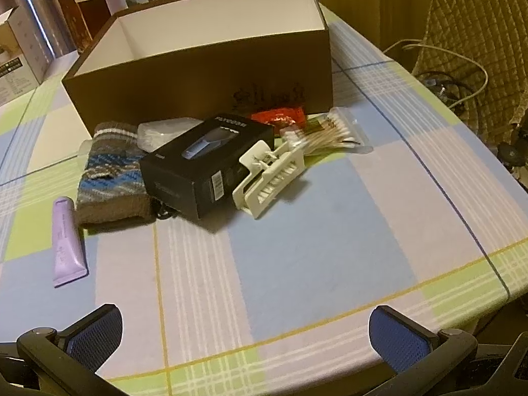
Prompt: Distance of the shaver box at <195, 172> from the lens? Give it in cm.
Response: About 34.2 cm

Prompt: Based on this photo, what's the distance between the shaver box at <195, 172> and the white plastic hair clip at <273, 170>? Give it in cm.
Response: About 7.5 cm

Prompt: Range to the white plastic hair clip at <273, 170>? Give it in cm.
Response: About 36.0 cm

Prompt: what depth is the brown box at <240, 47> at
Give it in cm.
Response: About 39.4 cm

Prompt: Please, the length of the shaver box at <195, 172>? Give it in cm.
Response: About 14.3 cm

